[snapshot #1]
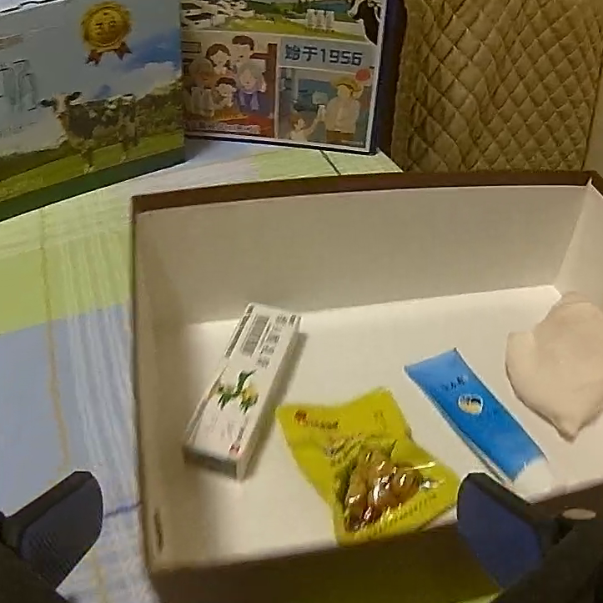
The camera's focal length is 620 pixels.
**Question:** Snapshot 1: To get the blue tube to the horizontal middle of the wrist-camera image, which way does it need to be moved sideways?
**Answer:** left

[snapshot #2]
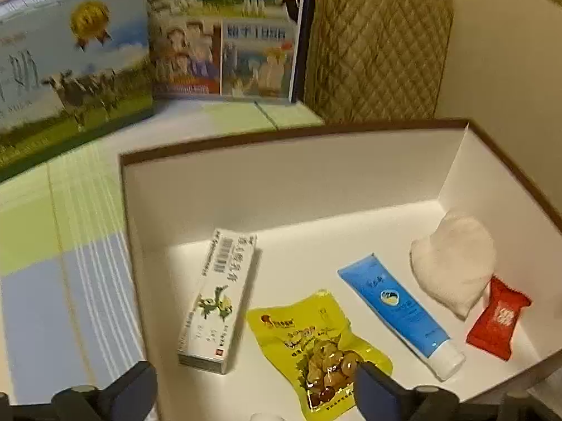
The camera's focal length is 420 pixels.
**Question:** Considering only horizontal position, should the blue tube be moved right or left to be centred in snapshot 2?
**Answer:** left

